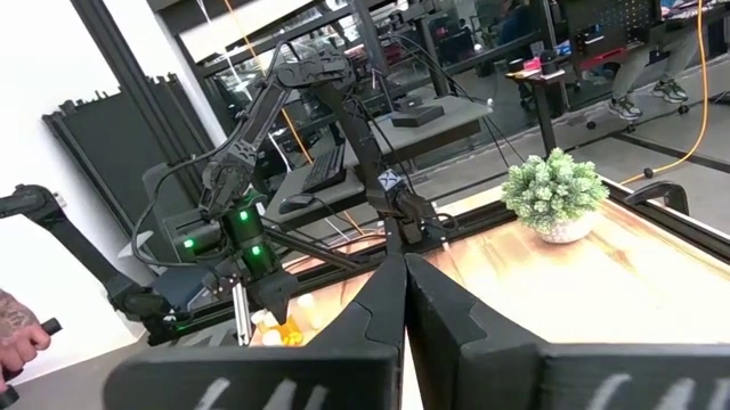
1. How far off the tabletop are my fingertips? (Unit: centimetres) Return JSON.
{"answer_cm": 33.7}
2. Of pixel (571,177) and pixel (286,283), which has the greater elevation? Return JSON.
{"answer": "pixel (286,283)"}
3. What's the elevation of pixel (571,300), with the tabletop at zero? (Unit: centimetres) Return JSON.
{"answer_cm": 0.0}
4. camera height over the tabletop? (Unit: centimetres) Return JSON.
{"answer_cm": 39.8}
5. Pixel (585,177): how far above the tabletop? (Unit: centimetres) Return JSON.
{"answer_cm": 10.4}
